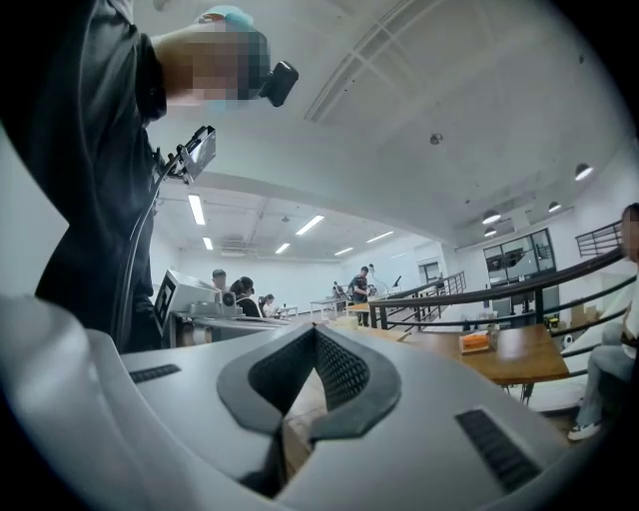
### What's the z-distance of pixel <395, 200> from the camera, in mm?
2534

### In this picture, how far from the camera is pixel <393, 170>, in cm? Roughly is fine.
274

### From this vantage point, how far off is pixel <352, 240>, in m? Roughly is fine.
6.55

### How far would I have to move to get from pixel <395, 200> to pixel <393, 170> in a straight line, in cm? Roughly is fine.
80

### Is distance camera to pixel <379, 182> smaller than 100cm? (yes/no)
No.

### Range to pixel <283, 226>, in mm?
5414

